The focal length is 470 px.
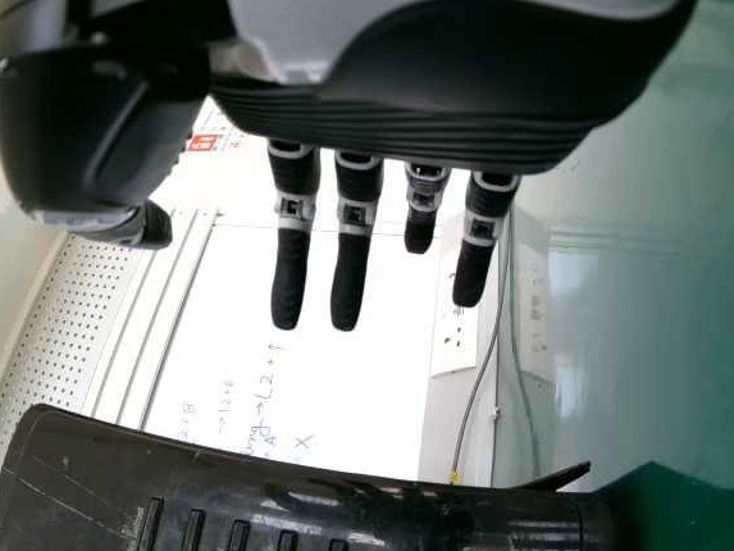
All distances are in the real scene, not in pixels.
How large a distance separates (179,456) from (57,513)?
68mm

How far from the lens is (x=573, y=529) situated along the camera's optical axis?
0.156 metres

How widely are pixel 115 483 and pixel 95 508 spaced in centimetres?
1.5

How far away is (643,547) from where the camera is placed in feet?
0.462

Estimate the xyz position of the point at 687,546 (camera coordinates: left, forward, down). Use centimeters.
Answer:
(-10.0, 11.2, 8.9)

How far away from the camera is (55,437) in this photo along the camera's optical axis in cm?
19.0

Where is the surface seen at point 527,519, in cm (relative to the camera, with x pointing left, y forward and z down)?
(-6.1, 16.2, 9.6)

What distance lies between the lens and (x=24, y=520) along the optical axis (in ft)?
0.537

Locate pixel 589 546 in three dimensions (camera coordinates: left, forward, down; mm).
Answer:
(-84, 150, 106)

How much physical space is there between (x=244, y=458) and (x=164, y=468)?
0.036 metres

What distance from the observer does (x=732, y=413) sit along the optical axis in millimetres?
105

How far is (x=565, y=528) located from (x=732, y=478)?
0.250 ft

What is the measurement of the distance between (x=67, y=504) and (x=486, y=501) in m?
0.182

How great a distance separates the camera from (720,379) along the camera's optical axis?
0.114 m

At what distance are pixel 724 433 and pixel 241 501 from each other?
6.86 inches

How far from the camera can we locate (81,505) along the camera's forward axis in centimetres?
17.0

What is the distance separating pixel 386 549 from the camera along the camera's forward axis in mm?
161

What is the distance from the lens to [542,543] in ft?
0.508
